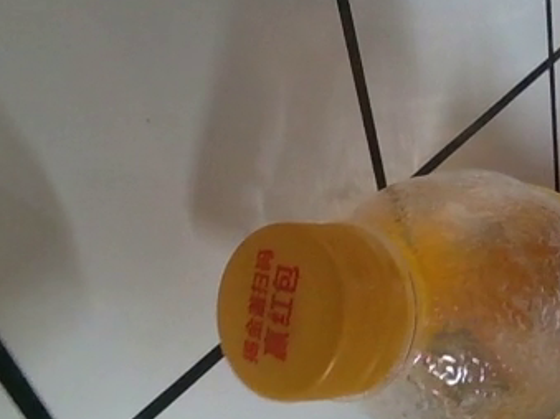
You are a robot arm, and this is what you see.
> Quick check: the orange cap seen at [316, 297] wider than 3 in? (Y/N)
N
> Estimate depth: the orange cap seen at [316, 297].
~10.1 cm
